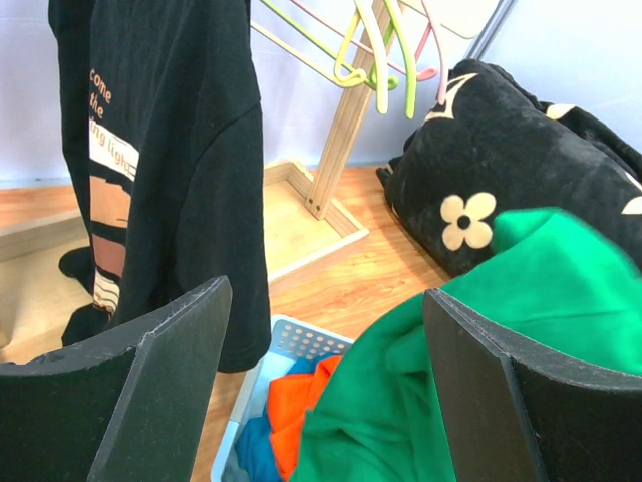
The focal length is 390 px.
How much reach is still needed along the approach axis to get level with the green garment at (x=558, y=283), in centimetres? Looks like 2.3 cm.
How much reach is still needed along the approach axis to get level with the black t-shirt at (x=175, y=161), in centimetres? Looks like 10.5 cm.
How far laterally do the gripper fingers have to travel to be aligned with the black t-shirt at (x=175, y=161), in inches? It comes to 3.7 in to the left.
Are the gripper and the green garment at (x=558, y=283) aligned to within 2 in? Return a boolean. false
